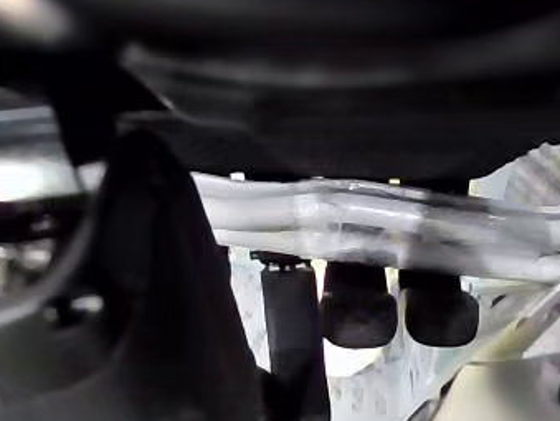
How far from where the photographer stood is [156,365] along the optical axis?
49 mm

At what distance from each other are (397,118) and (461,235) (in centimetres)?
4.1

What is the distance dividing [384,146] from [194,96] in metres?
0.025

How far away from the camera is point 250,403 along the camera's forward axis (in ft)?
0.217

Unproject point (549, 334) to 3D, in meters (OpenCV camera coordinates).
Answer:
(0.058, 0.027, 0.100)

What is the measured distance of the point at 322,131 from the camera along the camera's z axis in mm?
63

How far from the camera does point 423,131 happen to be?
6.3 centimetres

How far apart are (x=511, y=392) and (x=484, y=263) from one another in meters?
0.028

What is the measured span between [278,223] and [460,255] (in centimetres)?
3.7

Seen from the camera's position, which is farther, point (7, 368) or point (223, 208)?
point (223, 208)

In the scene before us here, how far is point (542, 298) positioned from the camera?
105 millimetres

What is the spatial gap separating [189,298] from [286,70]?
0.026 metres

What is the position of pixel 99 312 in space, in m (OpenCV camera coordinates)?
(-0.014, 0.008, 0.043)

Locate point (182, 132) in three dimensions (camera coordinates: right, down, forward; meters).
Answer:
(-0.011, -0.009, 0.065)

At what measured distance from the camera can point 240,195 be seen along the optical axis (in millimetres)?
95

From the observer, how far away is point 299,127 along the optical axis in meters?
0.063

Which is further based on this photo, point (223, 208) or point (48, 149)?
point (223, 208)

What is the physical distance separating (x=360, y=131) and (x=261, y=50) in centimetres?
1.6

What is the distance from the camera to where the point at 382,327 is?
0.354ft

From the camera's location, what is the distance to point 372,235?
9.6 centimetres
